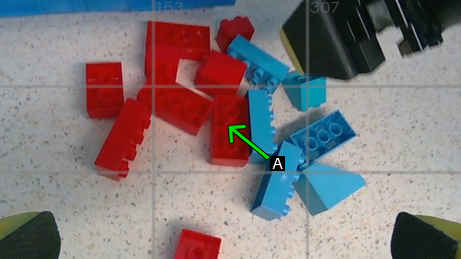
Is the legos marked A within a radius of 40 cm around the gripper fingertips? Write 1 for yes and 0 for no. 1
